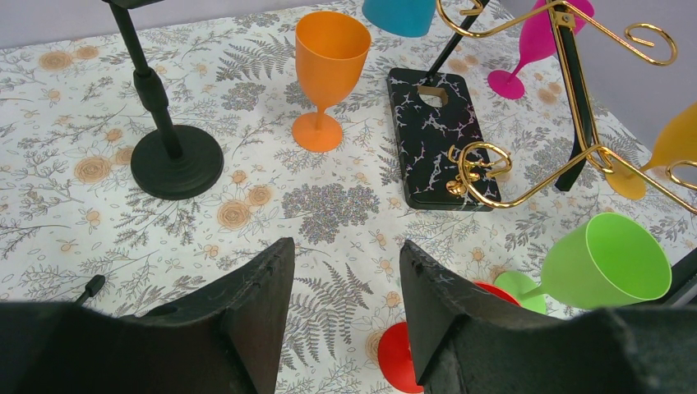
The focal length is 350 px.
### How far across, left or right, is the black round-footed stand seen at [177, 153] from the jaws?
Around 21.1 cm left.

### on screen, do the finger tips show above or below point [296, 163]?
In the picture, the finger tips are below point [296, 163].

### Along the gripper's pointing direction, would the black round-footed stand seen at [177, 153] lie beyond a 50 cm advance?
No.

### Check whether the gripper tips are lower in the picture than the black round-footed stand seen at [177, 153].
Yes.

